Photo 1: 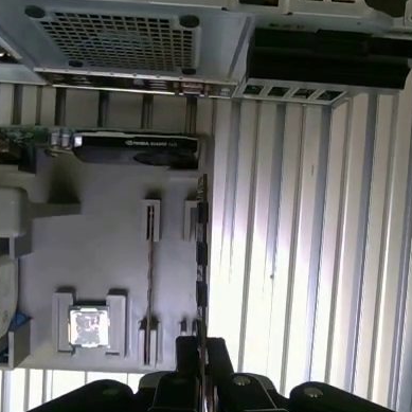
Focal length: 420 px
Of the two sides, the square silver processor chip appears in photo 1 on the left.
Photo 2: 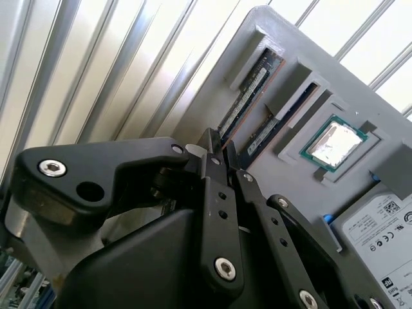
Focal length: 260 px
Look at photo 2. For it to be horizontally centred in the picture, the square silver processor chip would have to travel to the left.
